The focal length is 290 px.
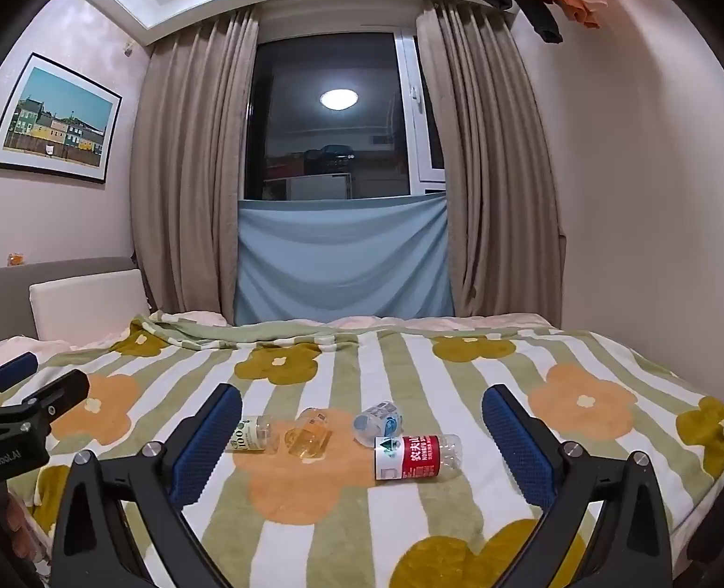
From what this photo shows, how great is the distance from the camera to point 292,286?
1321 millimetres

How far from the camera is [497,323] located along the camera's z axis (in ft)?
3.455

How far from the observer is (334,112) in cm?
133.8

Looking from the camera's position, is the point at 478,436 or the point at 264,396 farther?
the point at 264,396

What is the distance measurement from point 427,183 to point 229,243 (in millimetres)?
964

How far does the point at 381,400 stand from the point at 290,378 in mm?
243

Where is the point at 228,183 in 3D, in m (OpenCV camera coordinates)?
(-0.582, -0.489, 1.103)

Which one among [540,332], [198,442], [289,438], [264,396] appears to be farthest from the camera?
[540,332]

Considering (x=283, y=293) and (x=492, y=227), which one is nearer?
(x=492, y=227)

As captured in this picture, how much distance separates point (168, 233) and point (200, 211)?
0.679 feet

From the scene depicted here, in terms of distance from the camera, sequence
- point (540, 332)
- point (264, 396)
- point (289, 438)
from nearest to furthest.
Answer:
1. point (289, 438)
2. point (264, 396)
3. point (540, 332)

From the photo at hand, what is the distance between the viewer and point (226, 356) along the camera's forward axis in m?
0.795

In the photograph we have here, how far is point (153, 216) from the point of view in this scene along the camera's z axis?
1.064 m

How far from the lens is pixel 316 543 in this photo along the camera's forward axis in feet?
0.759

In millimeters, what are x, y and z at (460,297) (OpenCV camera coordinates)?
(435, 11, 1220)

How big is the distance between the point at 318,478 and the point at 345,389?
285mm

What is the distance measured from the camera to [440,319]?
3.584 ft

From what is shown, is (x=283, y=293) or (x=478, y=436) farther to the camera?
(x=283, y=293)

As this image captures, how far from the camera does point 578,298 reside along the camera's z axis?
1.000 metres

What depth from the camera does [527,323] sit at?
1029mm

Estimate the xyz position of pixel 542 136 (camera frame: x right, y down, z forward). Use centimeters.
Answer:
(87.7, -77.9, 104.8)

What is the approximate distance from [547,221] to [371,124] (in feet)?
3.295

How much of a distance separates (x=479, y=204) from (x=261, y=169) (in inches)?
43.65
